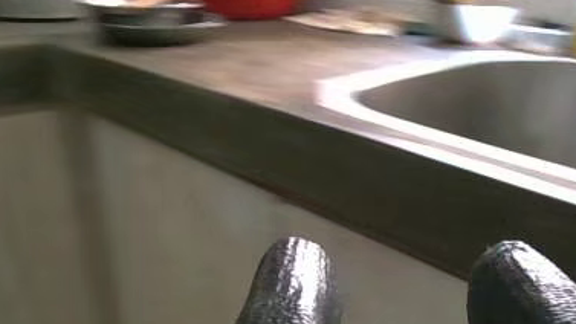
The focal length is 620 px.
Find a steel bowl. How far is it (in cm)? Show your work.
Pixel: (110, 8)
Edge pixels: (89, 9), (203, 13)
Size in the image = √((203 - 89)² + (13 - 9)²) = 114 px
Real size ≈ 14.7 cm
Distance from the camera = focal length · real size / size in the image = 620 · 14.7 / 114 = 79.9 cm
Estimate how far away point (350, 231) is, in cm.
51.0
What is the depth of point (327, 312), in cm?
8.5
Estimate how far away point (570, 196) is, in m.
0.367
